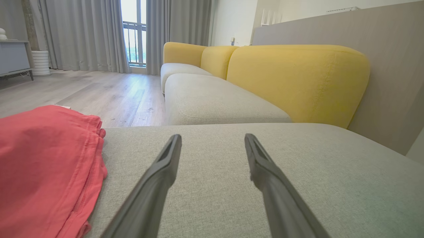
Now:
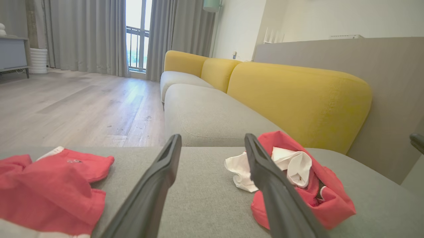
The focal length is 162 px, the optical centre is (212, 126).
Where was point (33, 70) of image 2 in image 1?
[36, 72]
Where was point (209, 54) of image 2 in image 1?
[208, 43]
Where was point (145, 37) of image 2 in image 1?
[143, 31]
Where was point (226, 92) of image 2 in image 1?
[225, 78]
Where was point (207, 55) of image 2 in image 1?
[206, 44]
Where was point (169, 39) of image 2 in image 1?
[167, 31]
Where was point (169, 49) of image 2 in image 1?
[167, 41]
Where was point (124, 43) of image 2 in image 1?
[122, 39]
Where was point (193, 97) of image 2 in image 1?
[191, 83]
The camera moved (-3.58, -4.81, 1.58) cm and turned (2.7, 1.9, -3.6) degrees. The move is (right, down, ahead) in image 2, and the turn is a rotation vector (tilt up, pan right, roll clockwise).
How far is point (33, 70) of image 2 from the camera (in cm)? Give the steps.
Same point in image 1: (36, 72)
Lens distortion: too large to triangulate
Estimated depth ≈ 214.0 cm
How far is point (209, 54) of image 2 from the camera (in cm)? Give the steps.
Same point in image 1: (208, 43)
Lens distortion: small
Corrected for the turn = (208, 43) rotated by (-2.7, -1.9, 3.6) degrees = (208, 52)
Shift in y = 52 - 54 = -2 px, too small to triangulate
Estimated depth ≈ 347.6 cm
